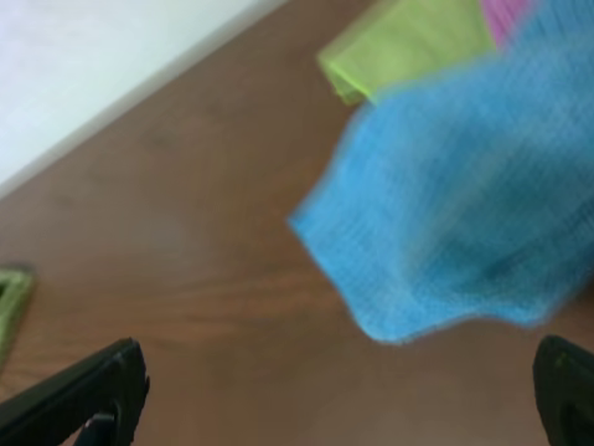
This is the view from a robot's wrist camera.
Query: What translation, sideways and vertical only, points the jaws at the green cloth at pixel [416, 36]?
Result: right by 5.7 centimeters, up by 7.3 centimeters
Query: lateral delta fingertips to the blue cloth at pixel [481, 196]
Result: right by 7.1 centimeters
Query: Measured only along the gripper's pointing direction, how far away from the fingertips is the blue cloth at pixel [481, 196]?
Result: 11.2 centimeters
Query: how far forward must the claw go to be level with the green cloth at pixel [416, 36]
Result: 24.2 centimeters
